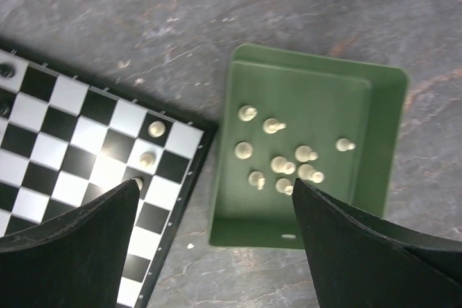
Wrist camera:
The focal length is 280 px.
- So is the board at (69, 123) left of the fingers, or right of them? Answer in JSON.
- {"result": "left"}
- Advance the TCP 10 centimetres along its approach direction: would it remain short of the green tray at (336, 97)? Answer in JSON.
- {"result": true}
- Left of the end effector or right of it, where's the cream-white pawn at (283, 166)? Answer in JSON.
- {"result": "right"}
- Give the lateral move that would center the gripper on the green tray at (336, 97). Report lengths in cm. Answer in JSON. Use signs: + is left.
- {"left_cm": -14.4}
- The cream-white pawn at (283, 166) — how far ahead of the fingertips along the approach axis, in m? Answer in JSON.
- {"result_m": 0.114}
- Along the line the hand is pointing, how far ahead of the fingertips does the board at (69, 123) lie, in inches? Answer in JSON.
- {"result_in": 5.1}
